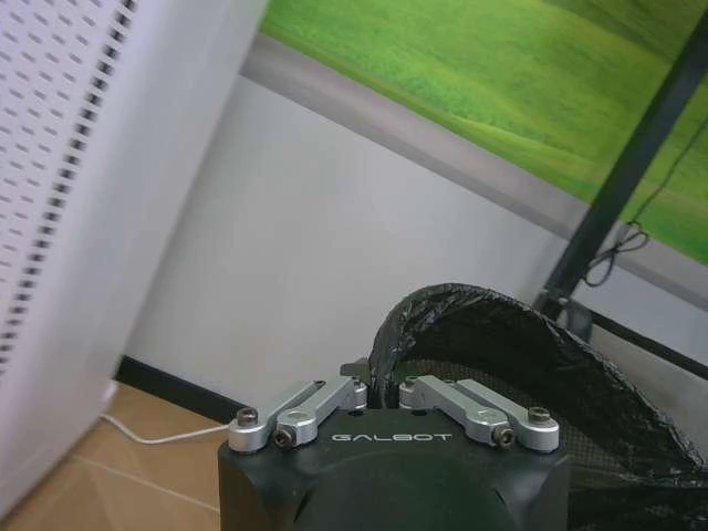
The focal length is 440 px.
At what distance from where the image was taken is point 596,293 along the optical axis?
91.2 cm

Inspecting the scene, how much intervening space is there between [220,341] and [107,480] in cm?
30.9

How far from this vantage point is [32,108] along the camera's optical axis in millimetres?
357

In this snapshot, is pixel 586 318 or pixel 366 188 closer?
pixel 586 318

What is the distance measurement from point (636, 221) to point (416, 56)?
1.816 feet

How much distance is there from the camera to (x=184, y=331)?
35.17 inches

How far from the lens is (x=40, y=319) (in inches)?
16.34

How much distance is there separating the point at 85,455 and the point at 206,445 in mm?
216

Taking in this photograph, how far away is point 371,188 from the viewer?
2.749 ft

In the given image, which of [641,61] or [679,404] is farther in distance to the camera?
[679,404]

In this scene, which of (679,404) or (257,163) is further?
(679,404)

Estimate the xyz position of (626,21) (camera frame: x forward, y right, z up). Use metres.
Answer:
(0.800, 0.504, 0.464)

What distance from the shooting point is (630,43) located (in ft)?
2.650

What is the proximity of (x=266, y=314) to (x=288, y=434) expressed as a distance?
2.491 ft

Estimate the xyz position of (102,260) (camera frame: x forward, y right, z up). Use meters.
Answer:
(0.463, -0.268, 0.013)

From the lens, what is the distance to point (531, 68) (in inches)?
31.83

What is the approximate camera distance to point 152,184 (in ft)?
1.626
